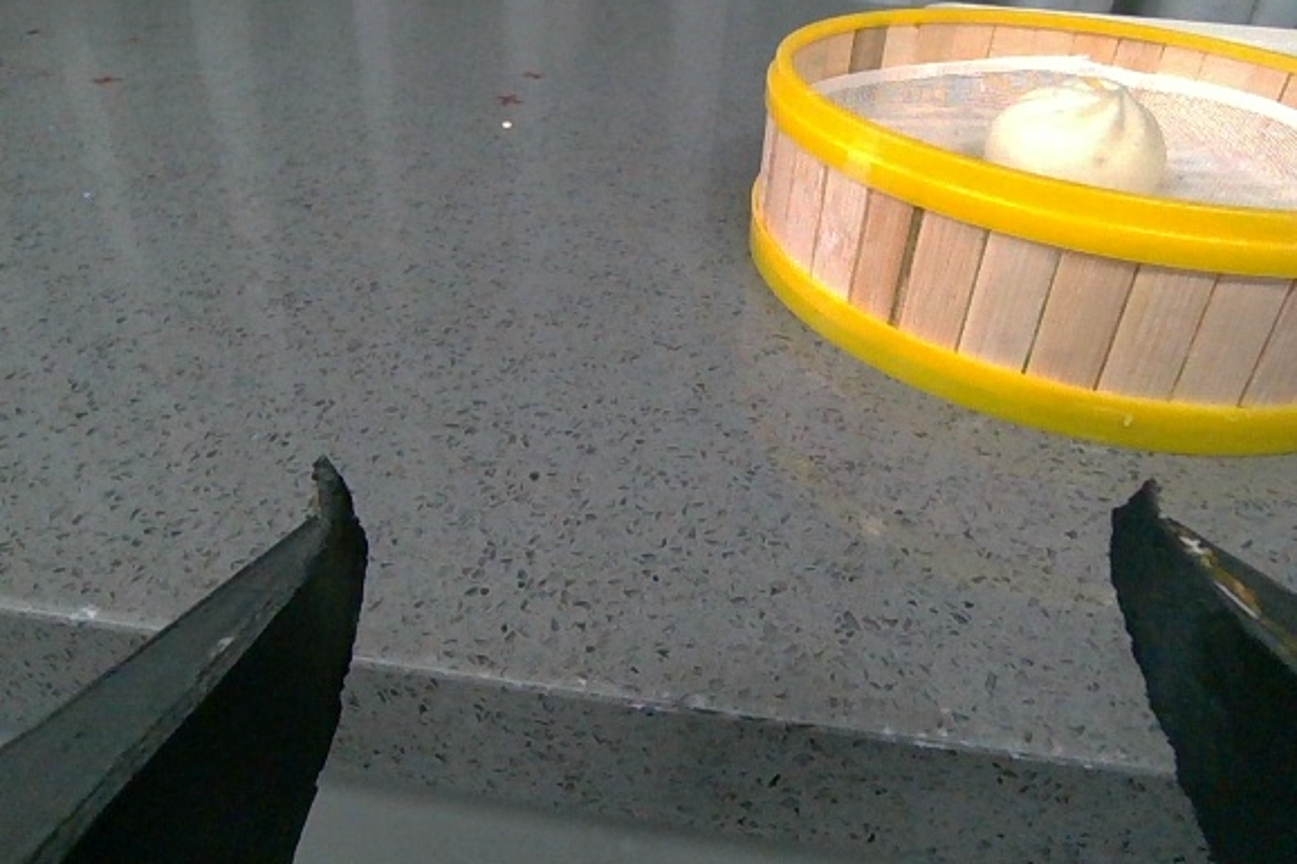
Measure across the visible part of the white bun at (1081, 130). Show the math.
Actual size: about 5.4 cm
Opposite edges: (999, 114), (1166, 148)
Apparent size = sqrt((1166 - 999)^2 + (148 - 114)^2) = 170 px
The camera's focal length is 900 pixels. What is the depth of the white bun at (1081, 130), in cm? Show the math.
Depth = focal length * actual size / apparent size = 900 * 5.4 / 170 = 28.6 cm
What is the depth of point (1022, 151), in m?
0.29
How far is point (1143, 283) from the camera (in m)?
0.21
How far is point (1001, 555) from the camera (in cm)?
19.9
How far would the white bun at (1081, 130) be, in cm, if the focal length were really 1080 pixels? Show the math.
Depth = focal length * actual size / apparent size = 1080 * 5.4 / 170 = 34.3 cm
